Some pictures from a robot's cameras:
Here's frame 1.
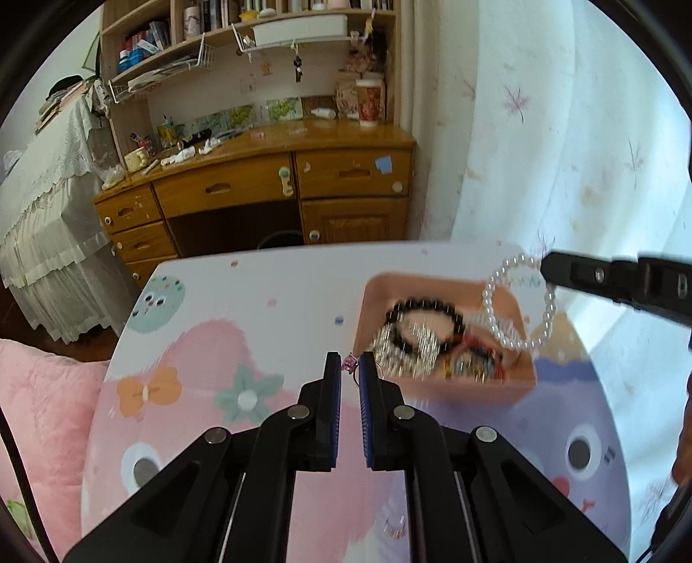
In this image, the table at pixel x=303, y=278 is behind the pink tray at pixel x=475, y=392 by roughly 154 millimeters.
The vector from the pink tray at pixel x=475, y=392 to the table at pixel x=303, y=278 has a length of 258 millimeters.
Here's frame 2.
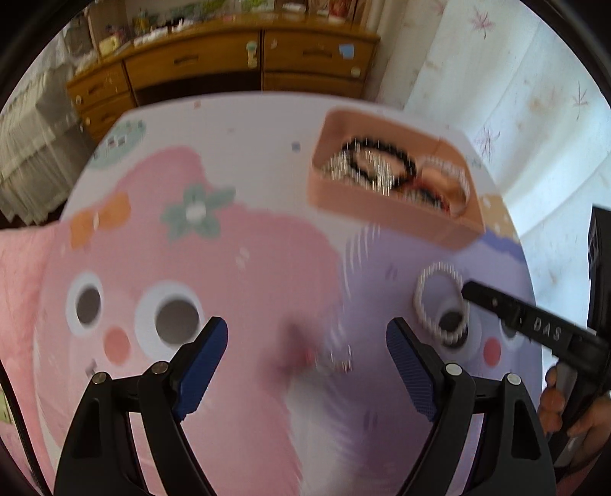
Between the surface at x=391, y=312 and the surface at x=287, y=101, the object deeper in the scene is the surface at x=287, y=101.
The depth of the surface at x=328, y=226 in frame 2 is 214 millimeters.
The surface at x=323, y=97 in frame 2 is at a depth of 315 millimeters.
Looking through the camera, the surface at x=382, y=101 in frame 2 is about 546 millimeters away.
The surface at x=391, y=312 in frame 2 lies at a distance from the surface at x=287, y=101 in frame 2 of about 324 millimeters.
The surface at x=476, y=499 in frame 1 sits 49 millimeters from the camera.
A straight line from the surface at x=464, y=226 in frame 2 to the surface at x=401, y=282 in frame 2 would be 81 millimeters long.
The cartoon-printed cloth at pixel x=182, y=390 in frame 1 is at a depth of 245 millimeters.
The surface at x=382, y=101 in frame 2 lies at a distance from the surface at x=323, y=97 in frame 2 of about 364 millimeters.
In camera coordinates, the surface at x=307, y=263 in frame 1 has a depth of 384 millimeters.
